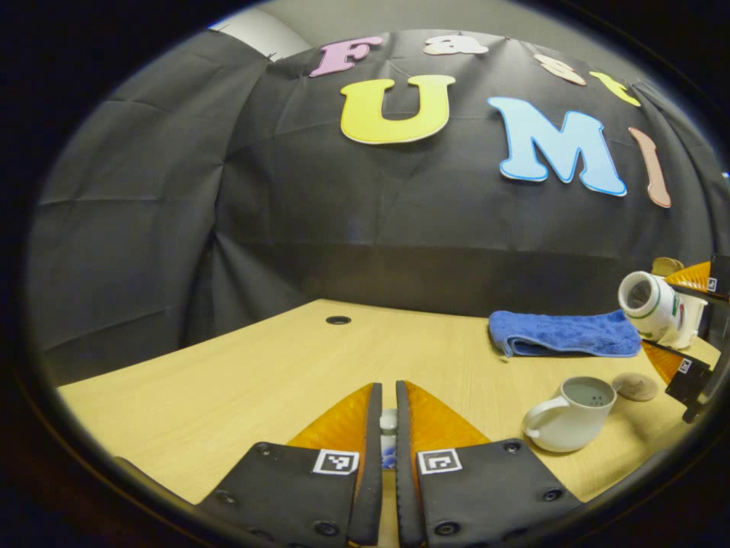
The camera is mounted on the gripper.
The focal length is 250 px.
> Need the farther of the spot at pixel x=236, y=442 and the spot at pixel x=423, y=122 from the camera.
the spot at pixel x=423, y=122
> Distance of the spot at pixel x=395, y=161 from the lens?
59.0 cm
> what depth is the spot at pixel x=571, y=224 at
44.0 cm
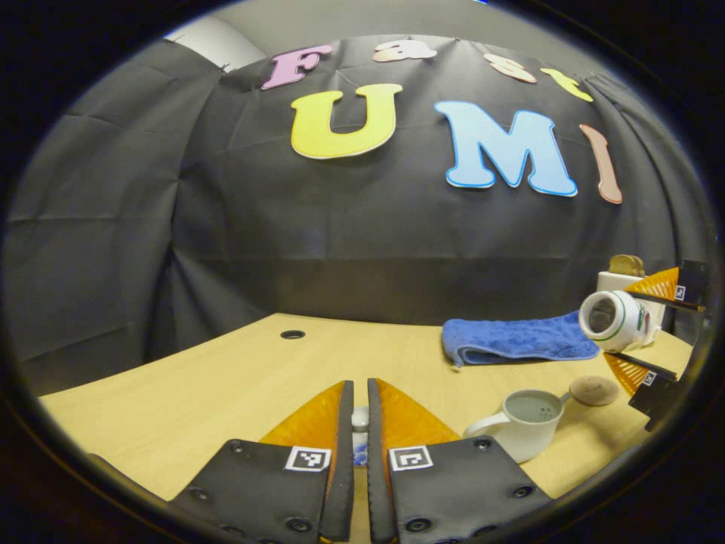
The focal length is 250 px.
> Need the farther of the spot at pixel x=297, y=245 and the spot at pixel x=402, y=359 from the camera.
the spot at pixel x=297, y=245
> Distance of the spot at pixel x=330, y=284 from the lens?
67.2 cm
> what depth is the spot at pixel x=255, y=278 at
71.8 cm
